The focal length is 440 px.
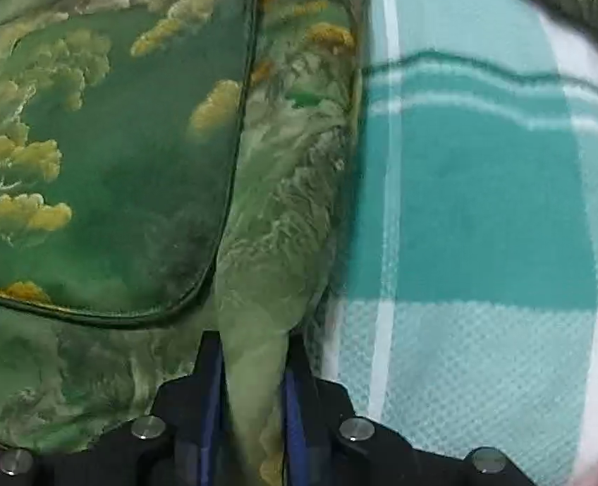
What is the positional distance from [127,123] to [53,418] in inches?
4.12

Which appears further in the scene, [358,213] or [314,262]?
[358,213]

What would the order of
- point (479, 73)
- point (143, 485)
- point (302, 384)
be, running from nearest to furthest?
point (143, 485), point (302, 384), point (479, 73)

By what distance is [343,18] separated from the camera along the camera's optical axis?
157 millimetres

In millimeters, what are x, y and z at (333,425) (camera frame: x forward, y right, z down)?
(81, 7, 36)

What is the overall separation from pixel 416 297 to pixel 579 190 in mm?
80

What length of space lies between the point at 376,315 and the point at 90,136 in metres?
0.12

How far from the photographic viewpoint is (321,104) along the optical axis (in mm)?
136

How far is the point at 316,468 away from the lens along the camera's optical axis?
7.2 cm

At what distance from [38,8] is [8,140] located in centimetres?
11.0

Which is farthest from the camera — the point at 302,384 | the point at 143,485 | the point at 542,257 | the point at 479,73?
the point at 479,73

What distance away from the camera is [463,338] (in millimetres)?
123

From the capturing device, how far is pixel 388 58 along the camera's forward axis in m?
0.17

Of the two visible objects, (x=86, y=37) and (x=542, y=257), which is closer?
(x=542, y=257)

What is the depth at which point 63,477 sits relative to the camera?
0.206 feet

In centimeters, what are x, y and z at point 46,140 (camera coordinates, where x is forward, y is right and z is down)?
(14.8, -10.0, -4.0)

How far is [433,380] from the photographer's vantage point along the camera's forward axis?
119 mm

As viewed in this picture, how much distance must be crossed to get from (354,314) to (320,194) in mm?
36

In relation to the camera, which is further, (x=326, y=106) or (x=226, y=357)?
(x=326, y=106)

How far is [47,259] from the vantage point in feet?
0.42

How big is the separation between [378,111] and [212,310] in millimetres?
91

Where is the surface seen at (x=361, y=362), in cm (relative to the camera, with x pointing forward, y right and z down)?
(11.9, 1.8, 3.4)

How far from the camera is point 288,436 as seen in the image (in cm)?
8.3
